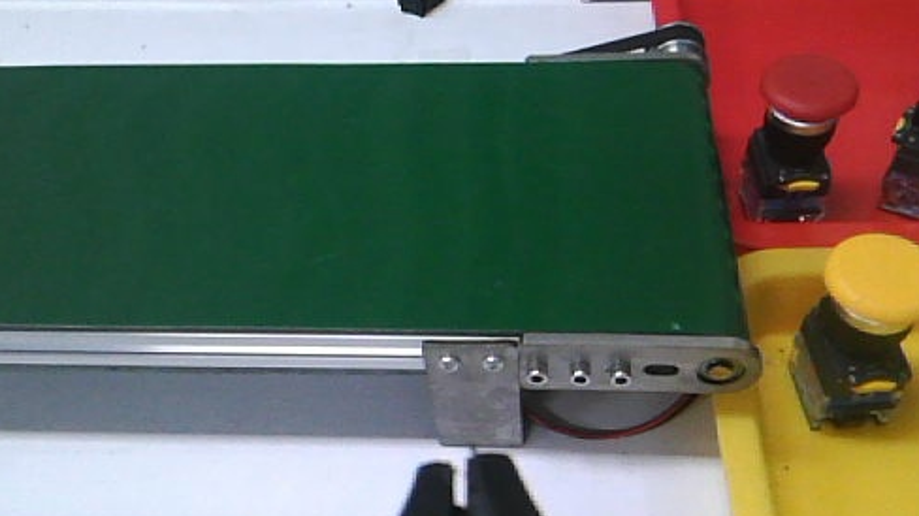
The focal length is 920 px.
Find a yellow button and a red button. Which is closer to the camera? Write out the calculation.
Yellow button: pixel (880, 275), depth ≈ 30.6 cm
Red button: pixel (808, 87), depth ≈ 37.1 cm
Compare the depths: 30.6 < 37.1
Closer to the camera: yellow button
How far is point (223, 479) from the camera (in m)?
0.366
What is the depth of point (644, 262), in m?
0.329
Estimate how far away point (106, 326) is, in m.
0.331
